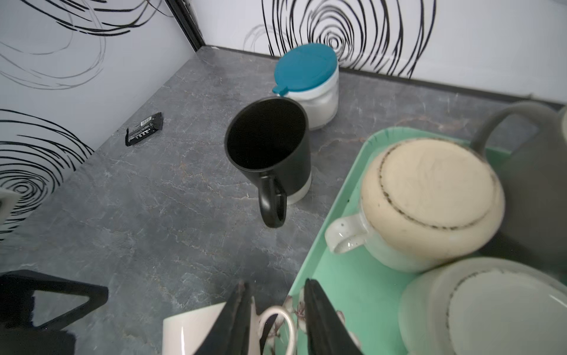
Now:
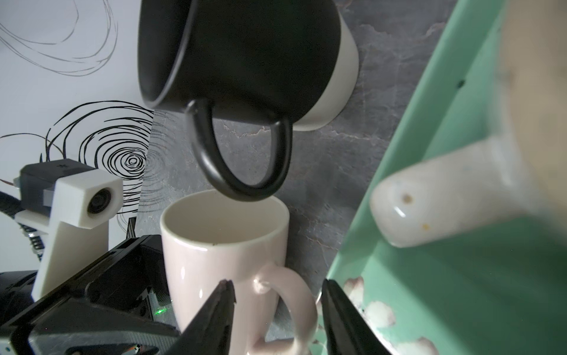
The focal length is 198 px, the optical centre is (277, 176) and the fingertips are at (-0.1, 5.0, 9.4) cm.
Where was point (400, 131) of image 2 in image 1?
[330, 212]
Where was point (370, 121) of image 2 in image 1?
[314, 206]
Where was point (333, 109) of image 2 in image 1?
[299, 197]
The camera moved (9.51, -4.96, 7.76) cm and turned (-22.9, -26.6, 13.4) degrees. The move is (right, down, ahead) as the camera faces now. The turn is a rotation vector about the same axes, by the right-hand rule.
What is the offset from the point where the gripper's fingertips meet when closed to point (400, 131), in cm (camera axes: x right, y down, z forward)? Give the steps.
Same point in image 1: (330, 212)
Lens distortion: small
Without the rotation = (330, 212) rotated by (22.9, 26.6, -13.4) degrees = (455, 98)
Shift in x = 455 − 400 = 55 px
Pixels from centre = 455 − 277 = 178 px
Depth = (focal length × move right − pixels from centre × move ahead) / shift = (198 × 9.51 − 178 × 7.76) / 55 = (1882.98 − 1381.28) / 55 = 501.7 / 55 = 9.1 cm
Right of the camera ≈ 5.6 cm
Down from the camera ≈ -1.9 cm
From the fingertips = (right, down, depth) − fingertips = (5.6, -1.9, 9.1) − (-0.1, 5.0, 9.4) = (5.7, -6.9, -0.3) cm
Between the fingers? no
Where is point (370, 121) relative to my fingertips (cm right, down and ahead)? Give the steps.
Same point in image 1: (314, 206)
Lens distortion: small
Without the rotation = (314, 206) rotated by (22.9, 26.6, -13.4) degrees = (429, 97)
Shift in x = 429 − 370 = 59 px
Pixels from centre = 429 − 277 = 152 px
Depth = (focal length × move right − pixels from centre × move ahead) / shift = (198 × 9.51 − 152 × 7.76) / 59 = (1882.98 − 1179.52) / 59 = 703.46 / 59 = 11.9 cm
Right of the camera ≈ 5.6 cm
Down from the camera ≈ -3.1 cm
From the fingertips = (right, down, depth) − fingertips = (5.6, -3.1, 11.9) − (-0.1, 5.0, 9.4) = (5.7, -8.1, 2.5) cm
Between the fingers? no
